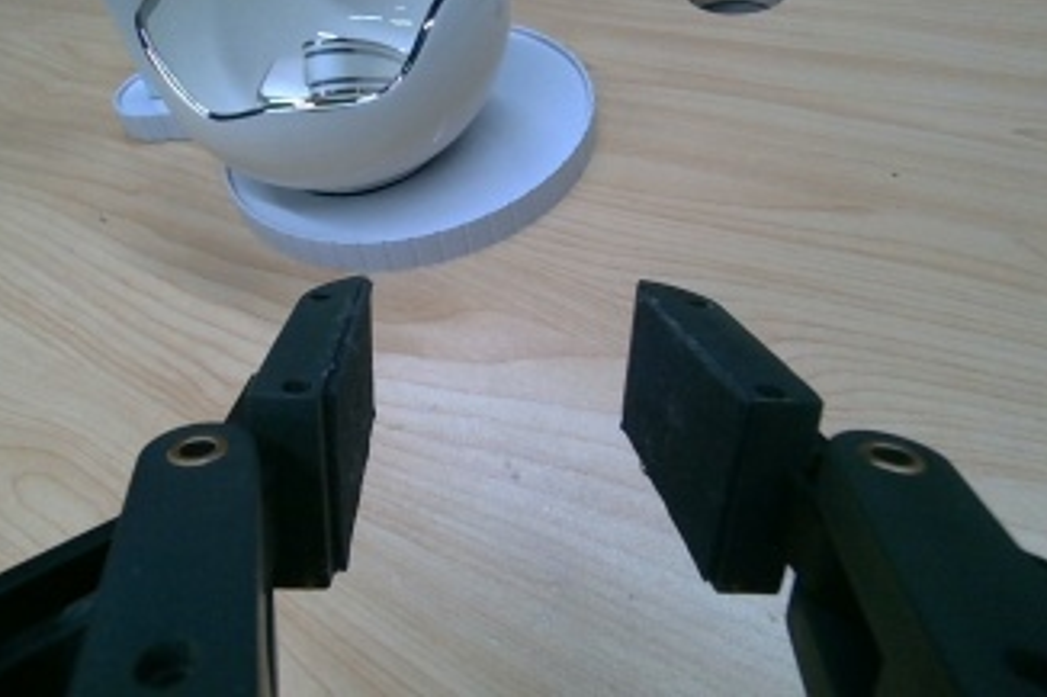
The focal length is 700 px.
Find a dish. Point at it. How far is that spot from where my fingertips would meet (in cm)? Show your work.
Where the fingertips would meet: pixel (499, 365), depth ≈ 11.2 cm
Dish: pixel (489, 168), depth ≈ 27.9 cm
Forward = object depth - fingertip depth = 27.9 - 11.2 = 16.7 cm
Right of the fingertips ≈ 0.9 cm
Down from the fingertips ≈ -6.6 cm
Distance = √(forward² + right² + down²) = √(16.7² + 0.9² + (-6.6)²) = 18.0 cm
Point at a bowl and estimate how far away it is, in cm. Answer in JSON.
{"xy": [329, 72], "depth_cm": 28.7}
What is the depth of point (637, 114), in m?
0.309
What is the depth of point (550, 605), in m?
0.181
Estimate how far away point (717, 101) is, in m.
0.306
